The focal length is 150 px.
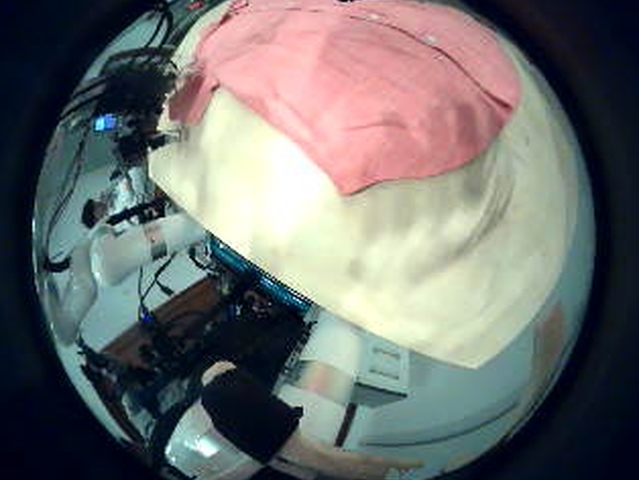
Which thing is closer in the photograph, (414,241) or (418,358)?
(414,241)

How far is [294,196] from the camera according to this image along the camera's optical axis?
0.19 metres

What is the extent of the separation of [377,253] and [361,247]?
0.02 m

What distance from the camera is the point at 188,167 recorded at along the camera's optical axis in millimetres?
249

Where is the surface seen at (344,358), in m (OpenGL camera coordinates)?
(0.038, -0.169, -0.184)

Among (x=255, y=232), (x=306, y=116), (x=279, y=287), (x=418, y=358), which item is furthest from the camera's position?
(x=418, y=358)

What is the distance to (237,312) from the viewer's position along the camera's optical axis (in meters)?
0.57

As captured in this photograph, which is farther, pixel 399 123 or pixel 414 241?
pixel 414 241

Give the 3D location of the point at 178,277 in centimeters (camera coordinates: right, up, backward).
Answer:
(-147.8, -40.9, -120.4)

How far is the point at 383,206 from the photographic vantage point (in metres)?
0.15

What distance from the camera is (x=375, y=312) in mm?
206

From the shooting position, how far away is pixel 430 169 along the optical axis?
0.12 meters

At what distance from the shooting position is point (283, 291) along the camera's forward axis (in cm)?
33.2

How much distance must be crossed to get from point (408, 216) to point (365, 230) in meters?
0.05

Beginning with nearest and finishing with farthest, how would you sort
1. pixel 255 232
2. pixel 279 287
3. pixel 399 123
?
1. pixel 399 123
2. pixel 255 232
3. pixel 279 287

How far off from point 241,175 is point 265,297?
290mm

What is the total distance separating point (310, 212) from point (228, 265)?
1.087ft

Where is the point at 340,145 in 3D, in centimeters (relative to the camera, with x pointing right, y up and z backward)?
(2.3, 10.0, -14.6)

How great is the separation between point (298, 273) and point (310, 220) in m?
0.09

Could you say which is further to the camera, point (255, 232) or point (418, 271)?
point (255, 232)

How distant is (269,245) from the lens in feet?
0.76

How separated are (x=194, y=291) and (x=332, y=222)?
1729 mm

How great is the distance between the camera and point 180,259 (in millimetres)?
1380
